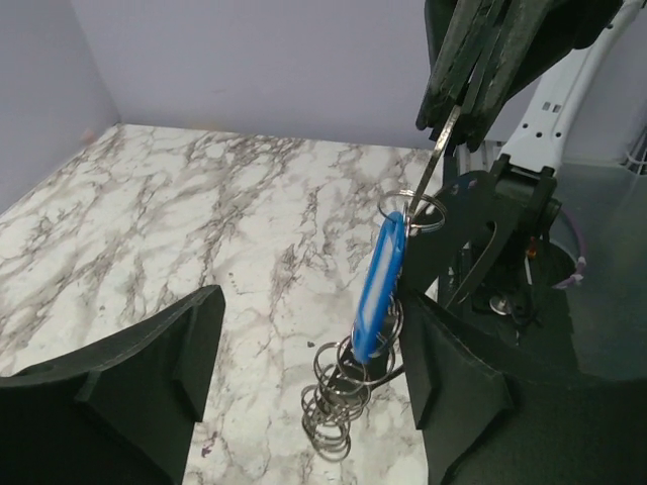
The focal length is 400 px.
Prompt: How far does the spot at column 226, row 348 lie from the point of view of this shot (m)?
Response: 0.459 m

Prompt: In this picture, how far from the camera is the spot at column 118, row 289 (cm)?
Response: 52.8 cm

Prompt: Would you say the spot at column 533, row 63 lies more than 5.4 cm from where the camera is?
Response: yes

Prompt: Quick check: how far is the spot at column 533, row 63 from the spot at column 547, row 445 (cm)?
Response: 12.4 cm

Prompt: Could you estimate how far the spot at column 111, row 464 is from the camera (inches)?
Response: 3.0 in

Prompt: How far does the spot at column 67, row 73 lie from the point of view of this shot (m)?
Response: 0.750 m

